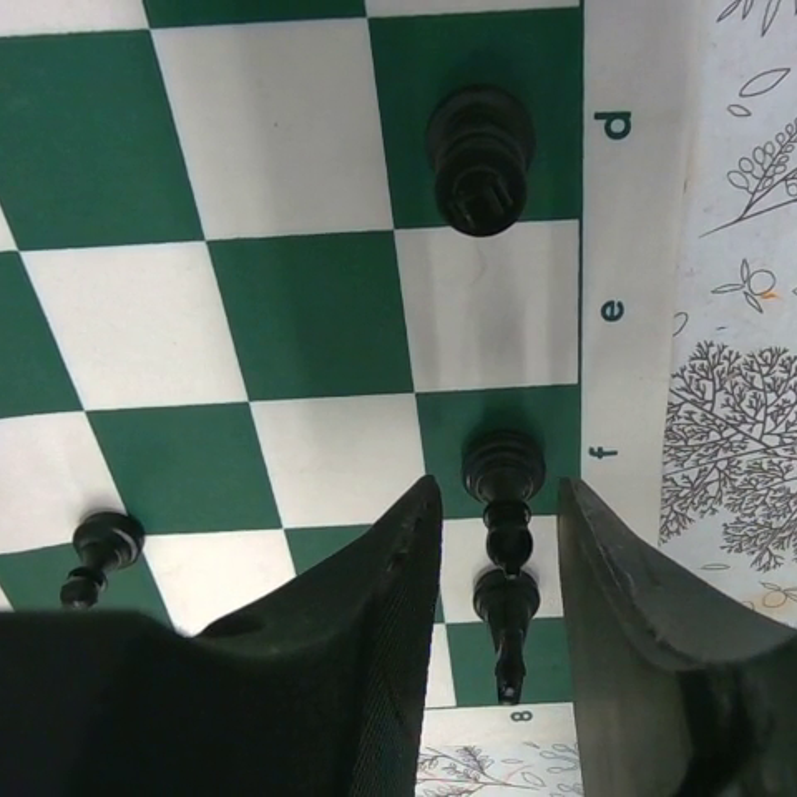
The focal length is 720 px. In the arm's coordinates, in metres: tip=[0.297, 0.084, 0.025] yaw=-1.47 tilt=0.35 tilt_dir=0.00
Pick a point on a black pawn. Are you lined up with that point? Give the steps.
Black pawn: at (108, 538)
Going straight down, the gripper lands at: (499, 456)
Error right in the picture ≈ -0.094 m
Error up in the picture ≈ -0.021 m
Picture right, in the arm's axes = (cos(yaw), sin(yaw)) = (cos(-1.47), sin(-1.47)) = (0.101, -0.995)
Picture up, in the arm's axes = (-sin(yaw), cos(yaw)) = (0.995, 0.101)
Move = error right × picture right + error up × picture up = -0.094 × (0.101, -0.995) + (-0.021) × (0.995, 0.101) = (-0.030, 0.091) m
New position = tip + move = (0.297, 0.084) + (-0.030, 0.091) = (0.267, 0.175) m
Length of the move = √((-0.030)² + 0.091²) = 0.096 m
Lined up (within 0.02 m)? 0.096 ≥ 0.02, so no
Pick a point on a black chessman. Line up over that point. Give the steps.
Black chessman: at (505, 465)
Going straight down, the gripper lands at: (499, 456)
Error right in the picture ≈ 0.002 m
Error up in the picture ≈ -0.003 m
Picture right, in the arm's axes = (cos(yaw), sin(yaw)) = (cos(-1.47), sin(-1.47)) = (0.101, -0.995)
Picture up, in the arm's axes = (-sin(yaw), cos(yaw)) = (0.995, 0.101)
Move = error right × picture right + error up × picture up = 0.002 × (0.101, -0.995) + (-0.003) × (0.995, 0.101) = (-0.003, -0.002) m
New position = tip + move = (0.297, 0.084) + (-0.003, -0.002) = (0.294, 0.082) m
Length of the move = √((-0.003)² + (-0.002)²) = 0.004 m
Lined up already (within 0.02 m)? 0.004 < 0.02, so yes
